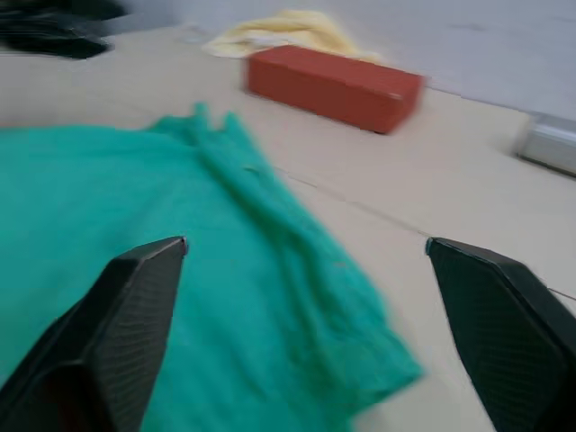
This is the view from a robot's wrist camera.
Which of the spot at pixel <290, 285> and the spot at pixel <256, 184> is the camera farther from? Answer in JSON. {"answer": "spot at pixel <256, 184>"}
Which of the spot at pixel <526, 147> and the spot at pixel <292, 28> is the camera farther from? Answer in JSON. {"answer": "spot at pixel <292, 28>"}
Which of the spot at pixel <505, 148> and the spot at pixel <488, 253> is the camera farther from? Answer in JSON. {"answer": "spot at pixel <505, 148>"}
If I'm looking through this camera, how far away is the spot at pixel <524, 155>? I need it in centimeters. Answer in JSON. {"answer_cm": 40.3}
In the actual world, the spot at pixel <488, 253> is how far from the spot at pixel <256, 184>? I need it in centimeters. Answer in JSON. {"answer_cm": 21.9}
